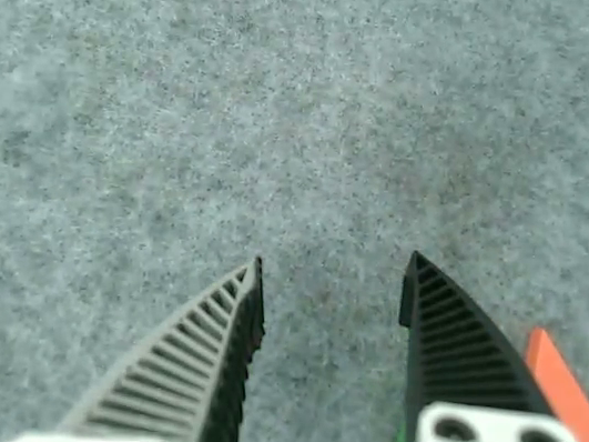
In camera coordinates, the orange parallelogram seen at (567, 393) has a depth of 159 mm.
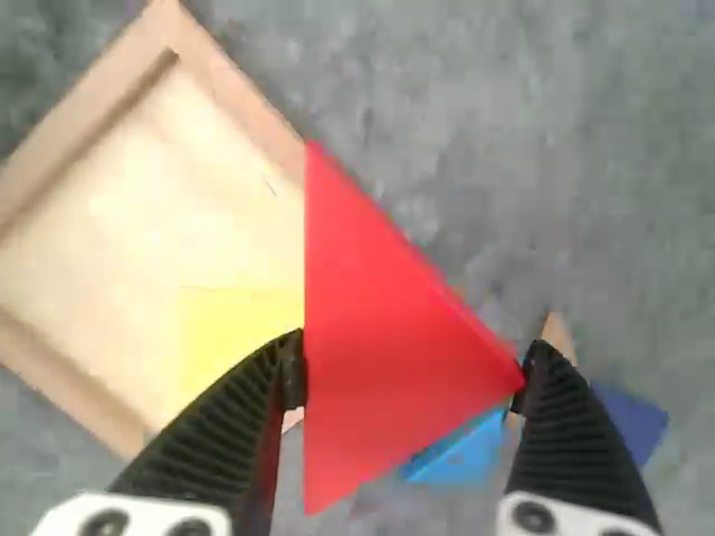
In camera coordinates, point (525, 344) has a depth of 184 mm.
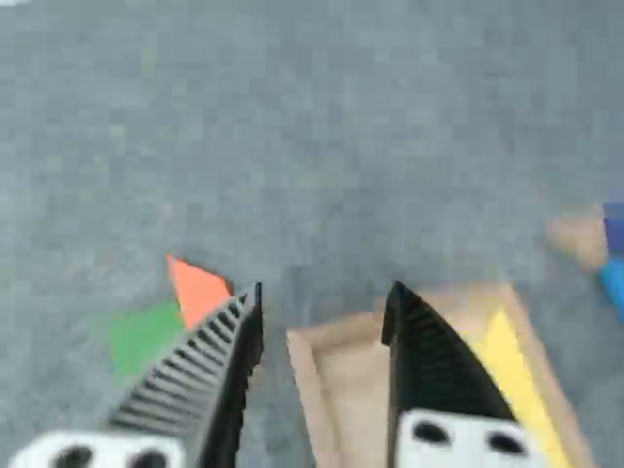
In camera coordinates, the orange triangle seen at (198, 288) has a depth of 224 mm.
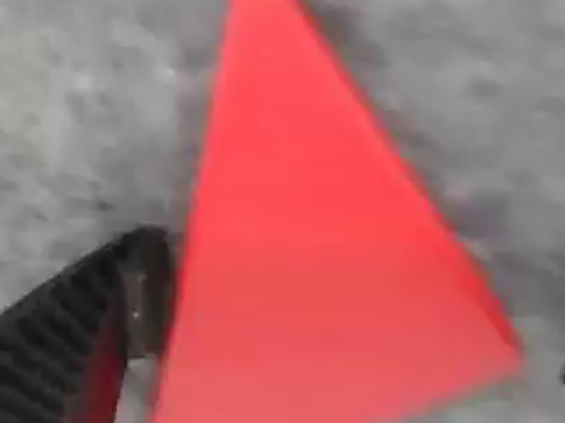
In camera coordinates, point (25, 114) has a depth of 109 mm.
